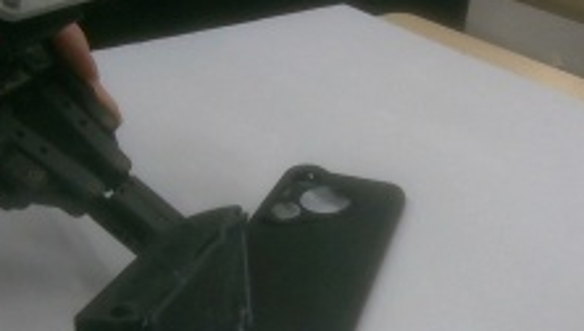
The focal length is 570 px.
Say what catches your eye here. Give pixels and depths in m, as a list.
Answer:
- case (316, 269): 0.281 m

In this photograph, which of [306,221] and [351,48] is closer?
[306,221]

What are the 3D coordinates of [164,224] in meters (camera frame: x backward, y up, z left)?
(-0.270, -0.027, 0.056)

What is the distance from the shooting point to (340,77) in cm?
51.0

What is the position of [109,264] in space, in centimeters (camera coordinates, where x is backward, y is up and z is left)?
(-30.9, -5.1, 9.1)

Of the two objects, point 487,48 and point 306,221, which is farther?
point 487,48

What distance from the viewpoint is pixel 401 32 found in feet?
1.980

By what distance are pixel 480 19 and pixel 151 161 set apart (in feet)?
6.407

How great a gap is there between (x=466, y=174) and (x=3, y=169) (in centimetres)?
25.8

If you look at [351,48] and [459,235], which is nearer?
[459,235]

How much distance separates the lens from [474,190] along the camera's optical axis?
0.352m

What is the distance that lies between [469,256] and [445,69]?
267mm

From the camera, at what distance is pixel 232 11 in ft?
3.567

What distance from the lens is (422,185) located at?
36.0cm

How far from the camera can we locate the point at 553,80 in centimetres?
54.9

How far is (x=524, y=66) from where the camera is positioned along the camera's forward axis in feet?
1.895

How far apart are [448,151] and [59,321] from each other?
0.259 metres

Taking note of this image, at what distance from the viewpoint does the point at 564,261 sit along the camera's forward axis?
290 mm
